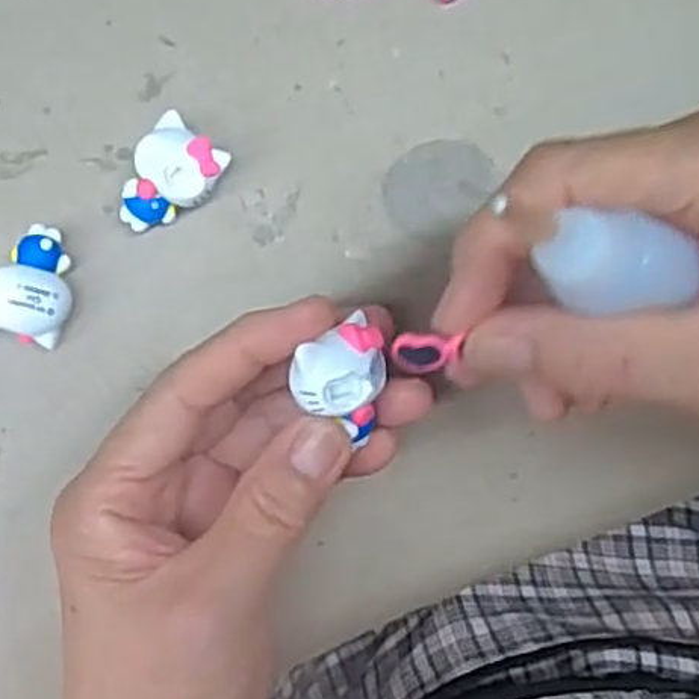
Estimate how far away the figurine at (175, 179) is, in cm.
28.0
